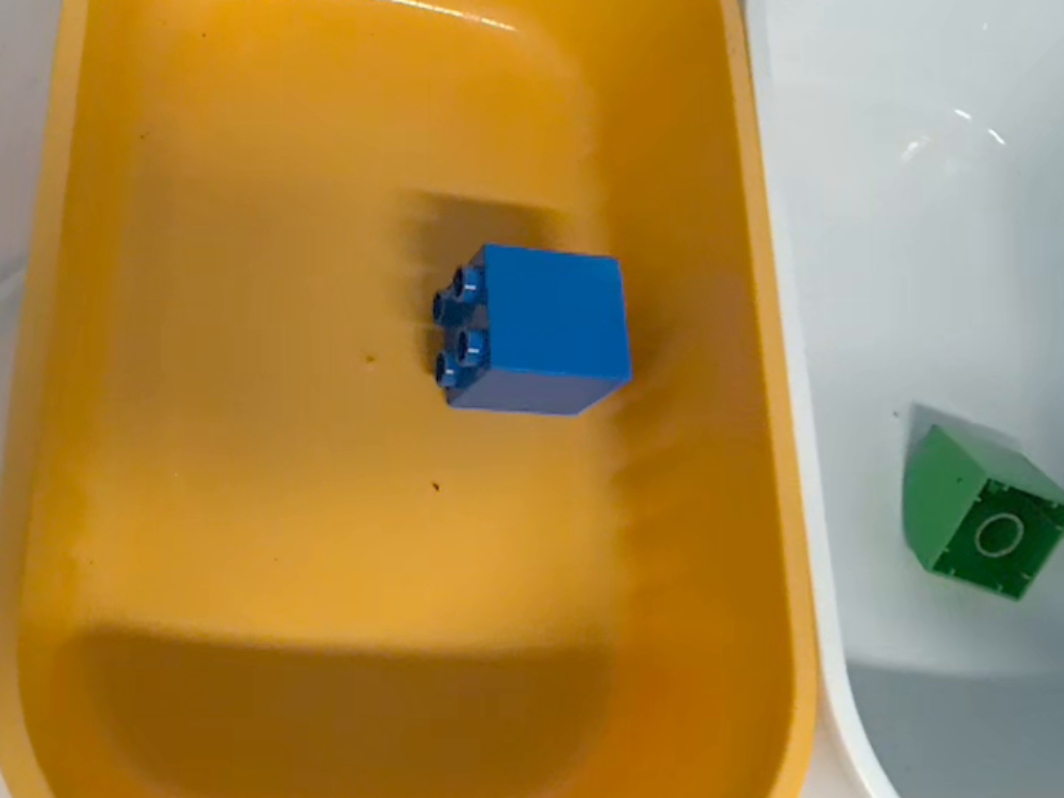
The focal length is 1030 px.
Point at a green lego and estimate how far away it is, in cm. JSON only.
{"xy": [989, 515], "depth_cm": 28.8}
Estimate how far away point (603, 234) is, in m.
0.305
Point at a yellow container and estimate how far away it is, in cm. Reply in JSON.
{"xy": [405, 675], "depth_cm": 25.6}
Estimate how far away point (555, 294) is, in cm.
26.3
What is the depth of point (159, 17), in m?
0.289
